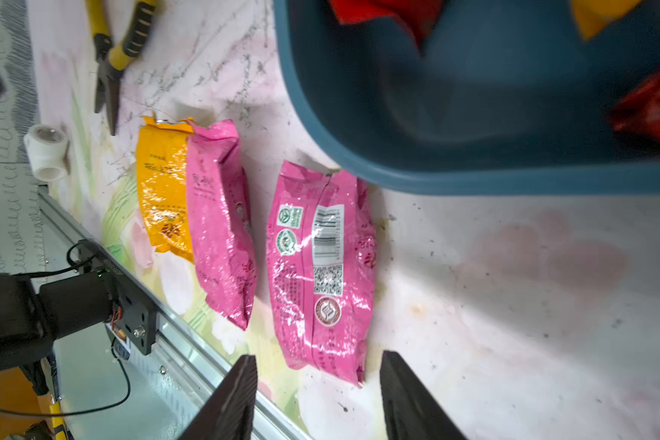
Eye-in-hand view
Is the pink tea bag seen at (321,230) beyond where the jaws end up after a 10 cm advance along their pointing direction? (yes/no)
No.
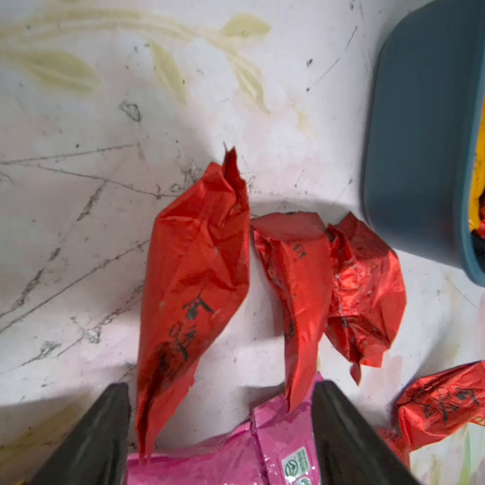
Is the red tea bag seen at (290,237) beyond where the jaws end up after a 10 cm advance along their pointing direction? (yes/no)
No.
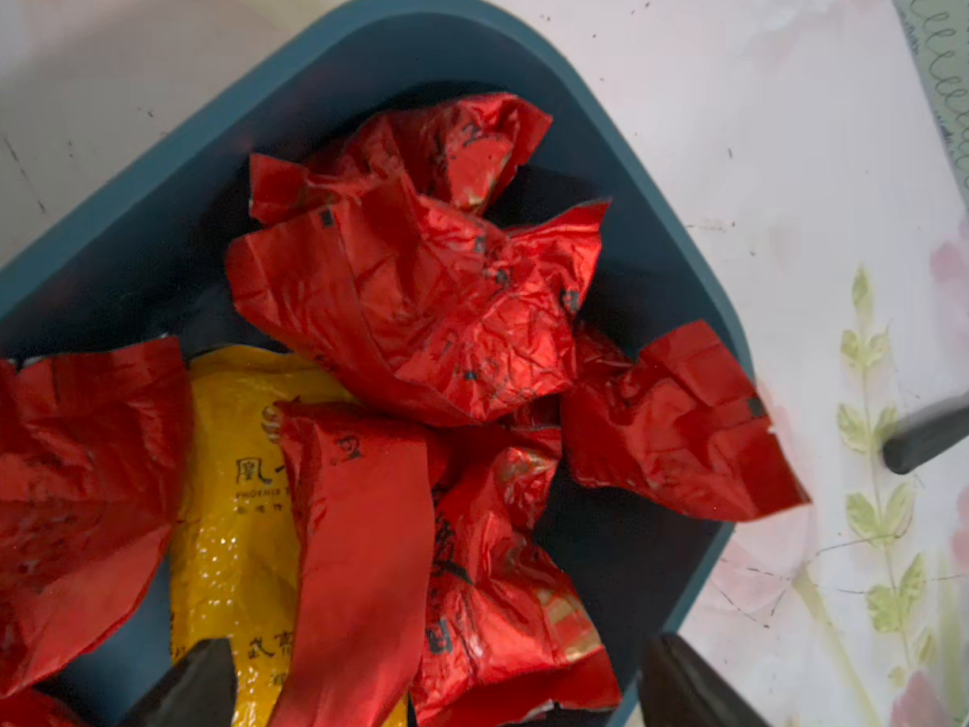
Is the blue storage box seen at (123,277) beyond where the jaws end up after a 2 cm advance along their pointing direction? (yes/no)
Yes.
